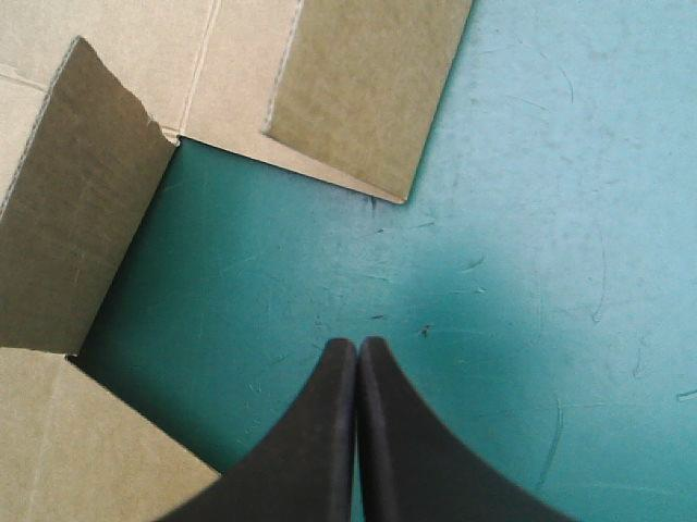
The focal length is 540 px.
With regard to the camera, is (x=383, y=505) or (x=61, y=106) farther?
(x=61, y=106)

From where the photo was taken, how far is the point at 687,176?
196mm

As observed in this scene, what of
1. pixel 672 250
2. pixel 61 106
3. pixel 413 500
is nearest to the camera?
pixel 413 500

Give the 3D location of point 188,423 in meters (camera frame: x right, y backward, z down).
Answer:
(-0.066, -0.227, 0.079)

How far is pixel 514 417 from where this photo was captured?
0.204 metres

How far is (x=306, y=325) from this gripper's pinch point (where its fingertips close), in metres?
0.099

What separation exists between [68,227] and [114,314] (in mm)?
70

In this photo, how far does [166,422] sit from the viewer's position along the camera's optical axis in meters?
0.229

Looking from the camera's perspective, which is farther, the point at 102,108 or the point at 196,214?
the point at 196,214

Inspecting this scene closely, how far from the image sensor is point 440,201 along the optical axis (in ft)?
0.697

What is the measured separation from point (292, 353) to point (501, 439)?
8.7 centimetres

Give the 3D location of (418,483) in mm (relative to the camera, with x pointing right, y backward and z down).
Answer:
(9, -67, 31)

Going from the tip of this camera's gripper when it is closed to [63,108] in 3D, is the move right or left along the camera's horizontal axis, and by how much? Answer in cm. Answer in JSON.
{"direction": "left", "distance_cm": 8.1}

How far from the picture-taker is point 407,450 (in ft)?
0.248

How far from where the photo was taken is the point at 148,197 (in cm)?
22.5

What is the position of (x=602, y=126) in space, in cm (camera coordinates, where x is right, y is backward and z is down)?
(9.5, -20.2, -4.1)

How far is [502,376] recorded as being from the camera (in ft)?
0.672

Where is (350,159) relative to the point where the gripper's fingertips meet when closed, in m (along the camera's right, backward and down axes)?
(-0.001, -0.031, -0.054)

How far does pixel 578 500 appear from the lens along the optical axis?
0.198 meters

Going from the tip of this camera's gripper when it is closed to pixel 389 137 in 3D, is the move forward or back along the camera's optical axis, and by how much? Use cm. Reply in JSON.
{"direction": "forward", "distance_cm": 5.2}

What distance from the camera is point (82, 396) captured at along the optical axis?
0.722 ft

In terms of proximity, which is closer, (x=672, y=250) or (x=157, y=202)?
(x=672, y=250)

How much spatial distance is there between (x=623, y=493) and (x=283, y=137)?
0.585ft

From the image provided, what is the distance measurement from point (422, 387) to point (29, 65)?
225mm

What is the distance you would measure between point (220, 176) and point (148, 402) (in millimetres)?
101

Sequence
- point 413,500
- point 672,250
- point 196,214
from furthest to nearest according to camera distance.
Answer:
point 196,214 → point 672,250 → point 413,500

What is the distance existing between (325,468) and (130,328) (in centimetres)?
18.7
